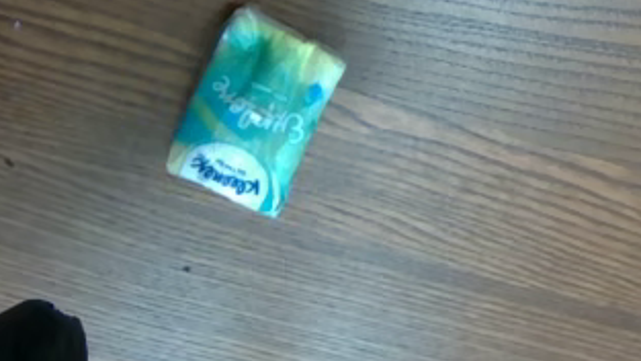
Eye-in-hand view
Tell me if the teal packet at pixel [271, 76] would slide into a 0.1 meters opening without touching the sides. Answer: yes
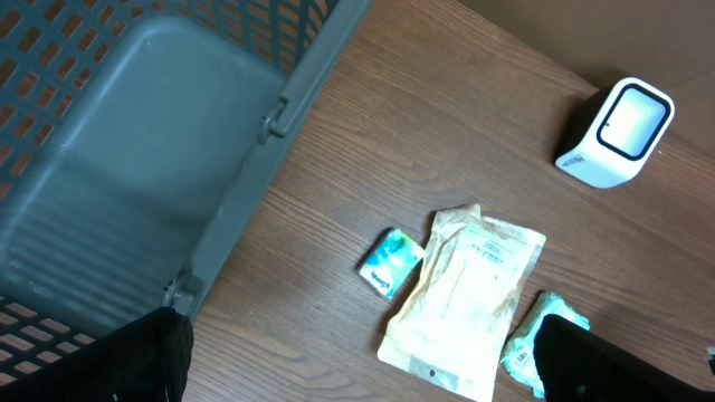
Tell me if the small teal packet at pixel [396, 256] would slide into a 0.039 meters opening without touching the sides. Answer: no
